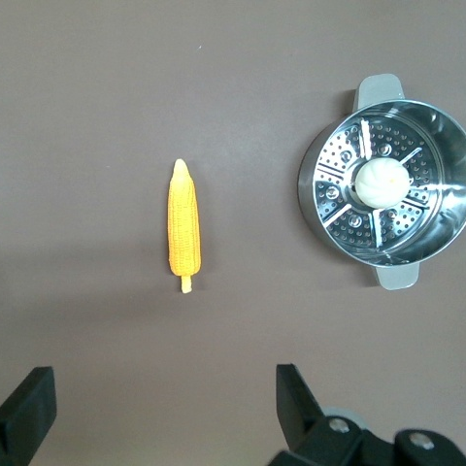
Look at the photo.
From the image, estimate how long the corn at column 183, row 230 really is. about 21.1 cm
What is the depth value of the corn at column 183, row 230? about 57.4 cm
What's the grasp width for the corn at column 183, row 230? about 4.6 cm
